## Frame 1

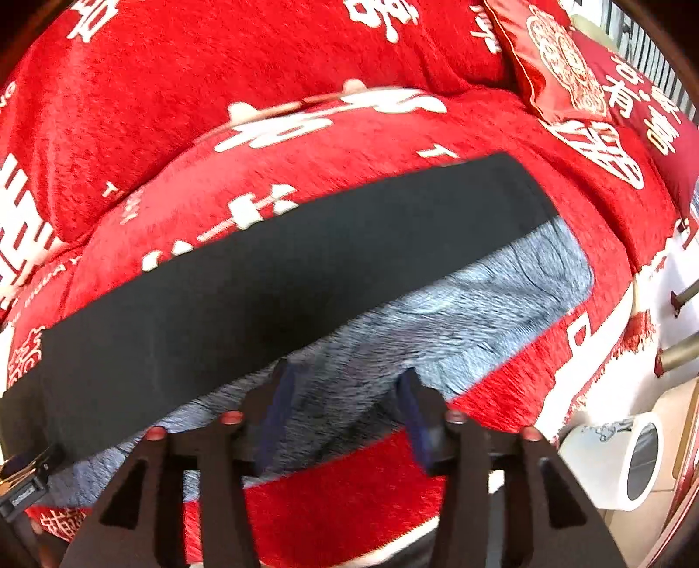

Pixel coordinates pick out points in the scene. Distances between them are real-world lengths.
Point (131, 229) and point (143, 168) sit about 14.0cm from each other.
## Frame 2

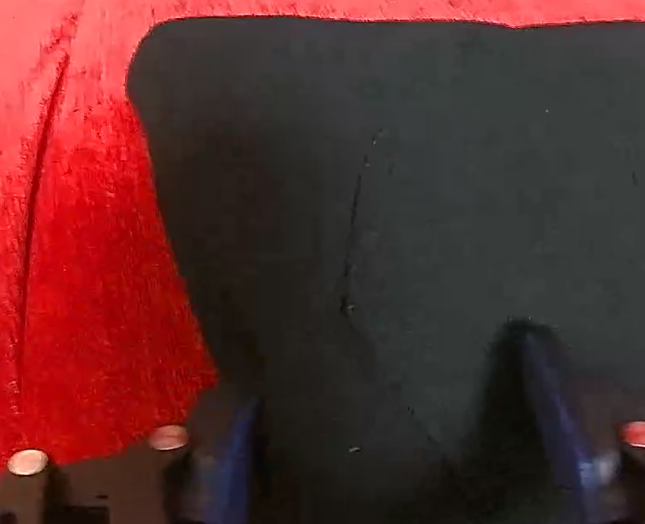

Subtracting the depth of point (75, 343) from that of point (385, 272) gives -7.2cm.
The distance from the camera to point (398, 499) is 10.2cm.
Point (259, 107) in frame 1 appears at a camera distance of 35.1cm.
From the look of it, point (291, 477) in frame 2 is 10.5cm from the camera.
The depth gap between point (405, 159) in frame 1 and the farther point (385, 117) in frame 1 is 7.7cm.
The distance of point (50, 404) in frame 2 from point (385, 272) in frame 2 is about 15.2cm.
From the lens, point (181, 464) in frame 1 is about 6.3cm away.
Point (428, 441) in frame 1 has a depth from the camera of 7.2cm.
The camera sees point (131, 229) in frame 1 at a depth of 28.2cm.
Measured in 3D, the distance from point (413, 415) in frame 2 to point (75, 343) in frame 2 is 14.4cm.
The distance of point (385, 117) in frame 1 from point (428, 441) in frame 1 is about 42.6cm.
